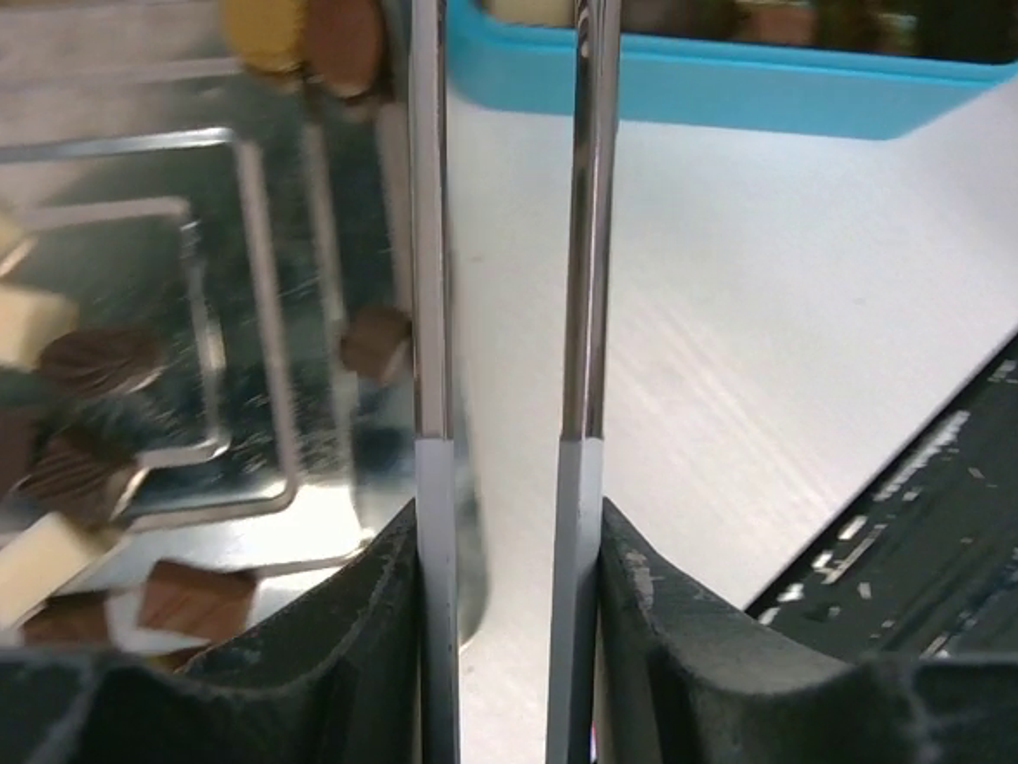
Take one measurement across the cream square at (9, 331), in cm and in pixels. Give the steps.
Actual size ~ 2.6 cm
Opposite edges: (3, 366), (17, 286)
Apparent size = sqrt((17 - 3)**2 + (366 - 286)**2) = 81 px
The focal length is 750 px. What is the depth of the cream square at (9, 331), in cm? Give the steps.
Depth = focal length * actual size / apparent size = 750 * 2.6 / 81 = 24.1 cm
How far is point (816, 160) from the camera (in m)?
0.273
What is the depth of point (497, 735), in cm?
27.5
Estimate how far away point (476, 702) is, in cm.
27.4
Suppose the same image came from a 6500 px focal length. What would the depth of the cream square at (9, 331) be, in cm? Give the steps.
Depth = focal length * actual size / apparent size = 6500 * 2.6 / 81 = 208.6 cm
